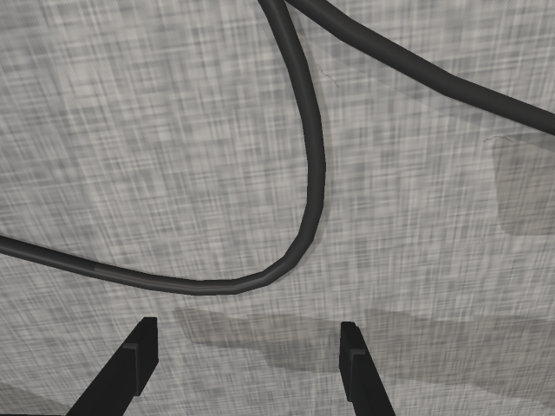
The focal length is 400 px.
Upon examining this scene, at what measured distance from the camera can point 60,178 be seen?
12.4 centimetres

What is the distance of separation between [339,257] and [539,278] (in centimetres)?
8.0

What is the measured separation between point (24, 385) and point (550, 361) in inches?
9.25

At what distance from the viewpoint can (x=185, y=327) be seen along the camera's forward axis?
16.1cm

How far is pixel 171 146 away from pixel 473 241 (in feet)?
0.357

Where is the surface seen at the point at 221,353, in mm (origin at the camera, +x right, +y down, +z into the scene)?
(-24, 61, 170)

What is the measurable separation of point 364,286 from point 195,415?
0.356 feet

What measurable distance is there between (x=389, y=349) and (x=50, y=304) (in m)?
0.138

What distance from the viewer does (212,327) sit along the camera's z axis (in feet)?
0.531

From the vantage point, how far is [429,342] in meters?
0.172

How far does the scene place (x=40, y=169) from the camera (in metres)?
0.122

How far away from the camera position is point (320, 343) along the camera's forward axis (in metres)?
0.170

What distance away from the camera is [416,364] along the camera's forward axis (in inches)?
7.08

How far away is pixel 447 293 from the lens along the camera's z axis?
0.516ft

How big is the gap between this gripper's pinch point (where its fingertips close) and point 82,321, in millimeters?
67

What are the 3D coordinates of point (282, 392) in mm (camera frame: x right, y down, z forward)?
(2, 85, 186)

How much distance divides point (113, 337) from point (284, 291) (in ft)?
0.239

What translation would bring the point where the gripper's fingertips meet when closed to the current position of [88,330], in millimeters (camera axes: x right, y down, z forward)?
(-65, 0, 15)

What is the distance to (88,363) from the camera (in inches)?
6.70

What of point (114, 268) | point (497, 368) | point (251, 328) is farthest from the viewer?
point (497, 368)

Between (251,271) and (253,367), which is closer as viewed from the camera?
(251,271)

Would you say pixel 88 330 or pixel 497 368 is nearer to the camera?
pixel 88 330

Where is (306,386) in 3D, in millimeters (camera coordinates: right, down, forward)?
(13, 82, 185)

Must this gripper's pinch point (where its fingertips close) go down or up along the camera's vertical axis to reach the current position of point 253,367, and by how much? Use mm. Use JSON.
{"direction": "down", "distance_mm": 22}

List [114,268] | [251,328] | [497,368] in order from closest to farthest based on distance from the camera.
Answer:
[114,268] < [251,328] < [497,368]

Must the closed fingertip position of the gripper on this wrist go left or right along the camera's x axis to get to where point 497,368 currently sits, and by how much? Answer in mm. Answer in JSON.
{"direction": "right", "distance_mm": 111}
